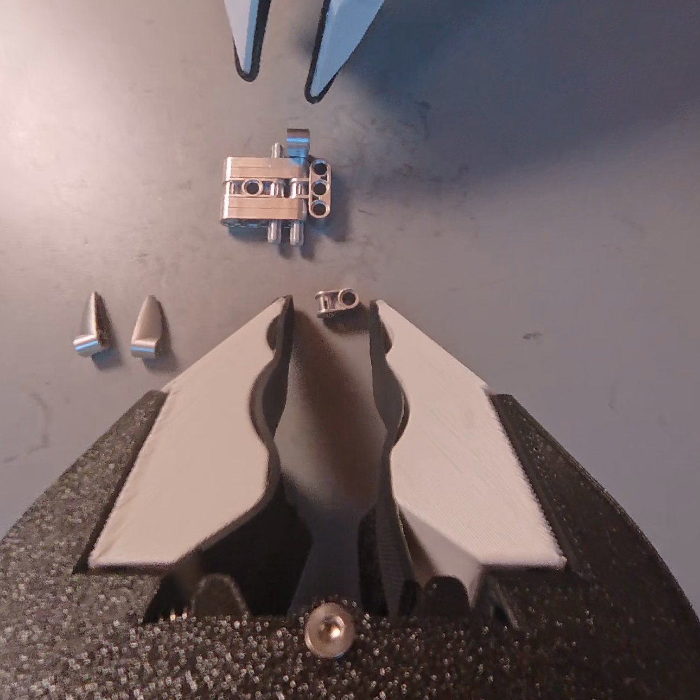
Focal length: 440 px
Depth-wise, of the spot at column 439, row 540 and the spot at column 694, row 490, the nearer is the spot at column 439, row 540.
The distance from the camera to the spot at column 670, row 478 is 14.9 cm.
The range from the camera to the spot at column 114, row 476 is 7.5 cm.
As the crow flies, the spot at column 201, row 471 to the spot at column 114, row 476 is 1.5 cm.
